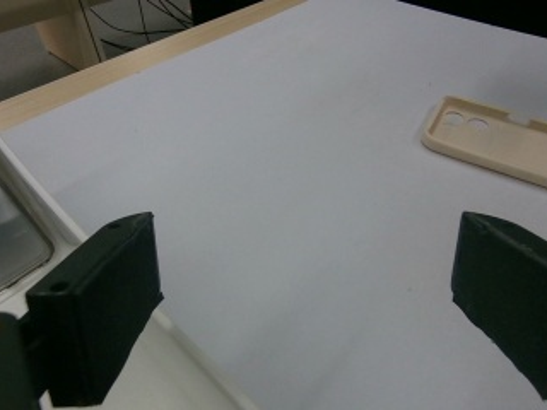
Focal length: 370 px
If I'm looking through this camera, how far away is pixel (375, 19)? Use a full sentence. Pixel (375, 19) is at a depth of 20.3 in.
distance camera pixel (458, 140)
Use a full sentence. The camera's distance to pixel (458, 140) comes out to 12.8 in.
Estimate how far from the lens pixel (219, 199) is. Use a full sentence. Pixel (219, 199) appears at a camera distance of 10.9 in.
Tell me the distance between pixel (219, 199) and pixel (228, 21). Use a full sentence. Pixel (219, 199) and pixel (228, 21) are 15.9 in apart.
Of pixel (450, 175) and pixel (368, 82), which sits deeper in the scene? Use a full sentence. For pixel (450, 175) versus pixel (368, 82), the deeper object is pixel (368, 82).
